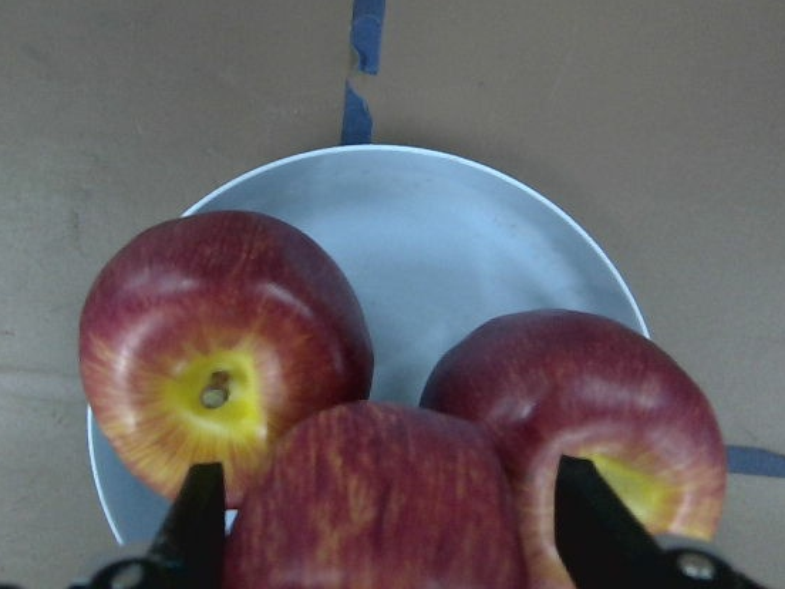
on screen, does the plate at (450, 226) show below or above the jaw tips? The plate at (450, 226) appears above the jaw tips in the photo.
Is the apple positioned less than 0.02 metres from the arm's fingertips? no
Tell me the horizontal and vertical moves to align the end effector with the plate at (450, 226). 0.024 metres to the right and 0.060 metres up should do it.
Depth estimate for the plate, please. Roughly 0.212 metres from the viewpoint.
